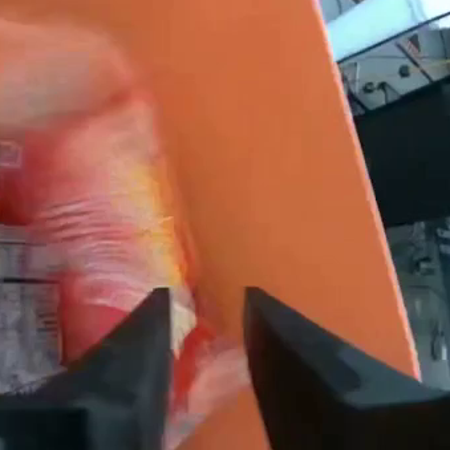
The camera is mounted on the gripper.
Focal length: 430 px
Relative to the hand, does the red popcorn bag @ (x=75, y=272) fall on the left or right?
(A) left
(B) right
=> (A)
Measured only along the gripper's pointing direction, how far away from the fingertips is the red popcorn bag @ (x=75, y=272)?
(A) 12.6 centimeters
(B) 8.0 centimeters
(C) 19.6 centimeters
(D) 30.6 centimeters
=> (B)
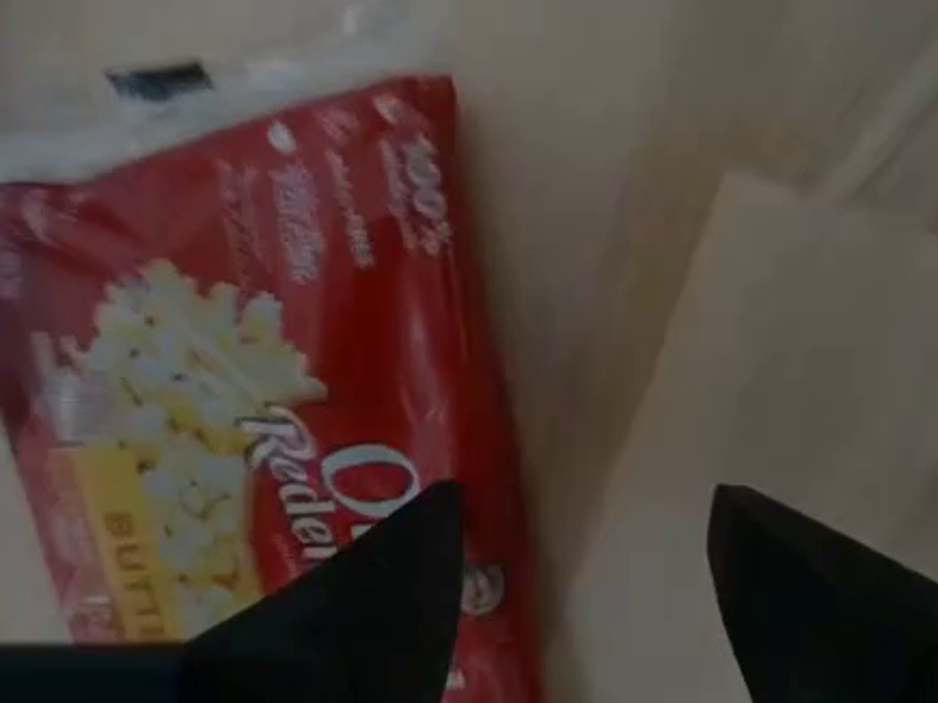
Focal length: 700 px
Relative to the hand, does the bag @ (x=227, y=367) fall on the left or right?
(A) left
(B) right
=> (A)
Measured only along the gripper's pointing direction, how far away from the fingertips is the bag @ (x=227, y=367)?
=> 1.4 centimeters
